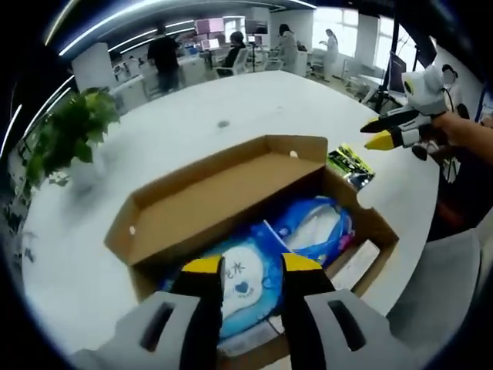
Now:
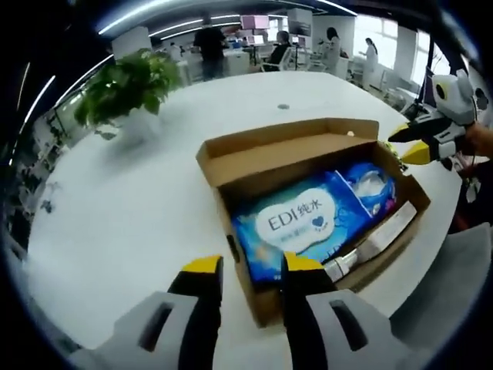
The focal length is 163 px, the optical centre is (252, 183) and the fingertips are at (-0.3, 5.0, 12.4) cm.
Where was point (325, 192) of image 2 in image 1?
[251, 250]
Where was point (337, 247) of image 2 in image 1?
[267, 312]
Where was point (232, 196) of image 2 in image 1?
[154, 265]
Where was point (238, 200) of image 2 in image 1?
[160, 267]
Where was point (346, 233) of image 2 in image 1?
[277, 297]
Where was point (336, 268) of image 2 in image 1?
[269, 329]
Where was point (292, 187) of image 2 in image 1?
[214, 248]
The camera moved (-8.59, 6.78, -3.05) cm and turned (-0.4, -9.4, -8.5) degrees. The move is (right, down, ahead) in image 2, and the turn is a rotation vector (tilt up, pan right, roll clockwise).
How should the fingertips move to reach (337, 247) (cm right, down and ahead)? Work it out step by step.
Match in image 1: (267, 312)
Lens distortion: too large to triangulate
Estimated depth ≈ 16.9 cm
Right of the camera ≈ 10.4 cm
Down from the camera ≈ 7.7 cm
Offset = (right, down, depth) − fingertips = (10.4, 7.7, 16.9) − (-0.3, 5.0, 12.4) = (10.7, 2.7, 4.5) cm
Between the fingers? no
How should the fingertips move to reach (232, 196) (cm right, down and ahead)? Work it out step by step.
Match in image 1: (154, 265)
Lens distortion: too large to triangulate
Estimated depth ≈ 20.1 cm
Right of the camera = (x − centre x) × depth / focal length = (232 − 252) × 20.1 / 163 = -2.5 cm
Down from the camera = (y − centre y) × depth / focal length = (196 − 183) × 20.1 / 163 = 1.6 cm
Offset = (right, down, depth) − fingertips = (-2.5, 1.6, 20.1) − (-0.3, 5.0, 12.4) = (-2.2, -3.4, 7.7) cm
Between the fingers? no
